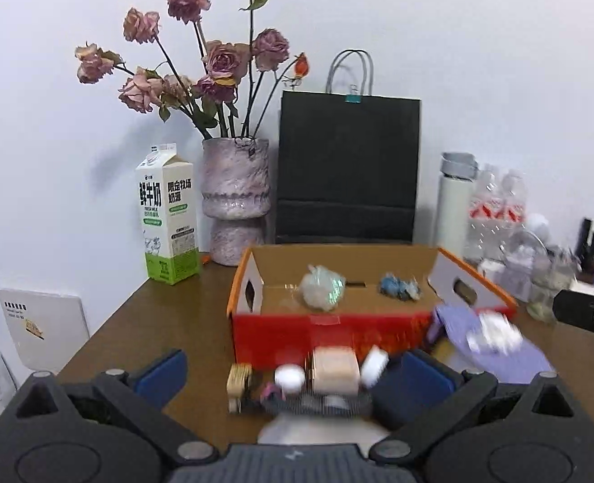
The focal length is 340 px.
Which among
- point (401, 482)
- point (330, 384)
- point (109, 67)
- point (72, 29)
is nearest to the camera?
point (401, 482)

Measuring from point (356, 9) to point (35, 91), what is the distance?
81.8 cm

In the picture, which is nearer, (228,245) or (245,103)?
(245,103)

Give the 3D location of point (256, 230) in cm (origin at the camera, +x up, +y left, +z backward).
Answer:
(2.1, 7.5, -62.6)

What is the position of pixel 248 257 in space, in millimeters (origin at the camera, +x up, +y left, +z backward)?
(-22, 69, -476)

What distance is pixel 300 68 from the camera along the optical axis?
0.44 m

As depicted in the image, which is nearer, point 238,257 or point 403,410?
point 403,410

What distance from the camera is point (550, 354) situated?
337 millimetres

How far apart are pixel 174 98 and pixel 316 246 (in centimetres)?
33.9

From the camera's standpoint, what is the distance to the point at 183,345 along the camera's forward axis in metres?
0.37

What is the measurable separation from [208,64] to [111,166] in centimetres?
39.9

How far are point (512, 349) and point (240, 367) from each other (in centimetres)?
25.4

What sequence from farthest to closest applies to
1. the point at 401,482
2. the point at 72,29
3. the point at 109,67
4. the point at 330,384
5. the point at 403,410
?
the point at 72,29
the point at 109,67
the point at 330,384
the point at 403,410
the point at 401,482

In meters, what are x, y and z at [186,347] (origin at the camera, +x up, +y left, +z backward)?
(-0.122, 0.129, -0.365)

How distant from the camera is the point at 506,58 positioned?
0.58 m

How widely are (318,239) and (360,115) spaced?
9.25 inches

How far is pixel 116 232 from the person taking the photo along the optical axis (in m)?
0.74

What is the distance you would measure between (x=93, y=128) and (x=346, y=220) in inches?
24.40

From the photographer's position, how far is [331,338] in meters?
0.31

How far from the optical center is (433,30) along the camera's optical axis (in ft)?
1.89

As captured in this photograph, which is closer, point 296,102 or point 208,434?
point 208,434

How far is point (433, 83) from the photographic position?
61.5cm

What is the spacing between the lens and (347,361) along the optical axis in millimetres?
301
